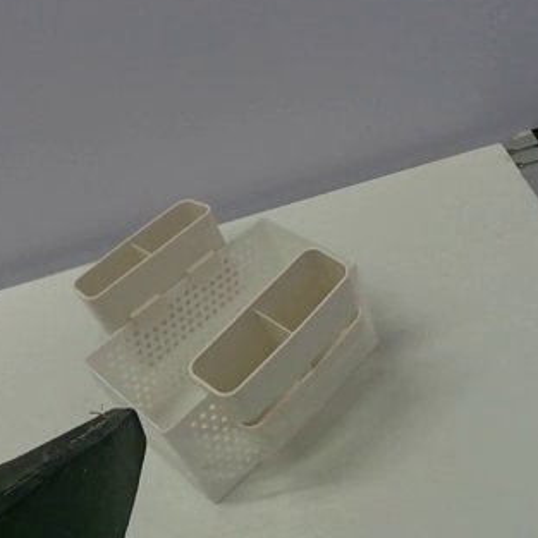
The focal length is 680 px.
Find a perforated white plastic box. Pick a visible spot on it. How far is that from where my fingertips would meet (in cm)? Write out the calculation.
Where the fingertips would meet: pixel (339, 424), depth ~ 14.9 cm
Perforated white plastic box: pixel (263, 310), depth ~ 47.2 cm
Forward = object depth - fingertip depth = 47.2 - 14.9 = 32.3 cm
Right of the fingertips ~ -5.3 cm
Down from the fingertips ~ -3.4 cm
Straight-line distance = sqrt(forward**2 + right**2 + down**2) = sqrt(32.3**2 + (-5.3)**2 + (-3.4)**2) = 32.9 cm
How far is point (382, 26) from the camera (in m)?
0.686
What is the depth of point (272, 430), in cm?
48.1
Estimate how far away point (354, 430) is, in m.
0.545
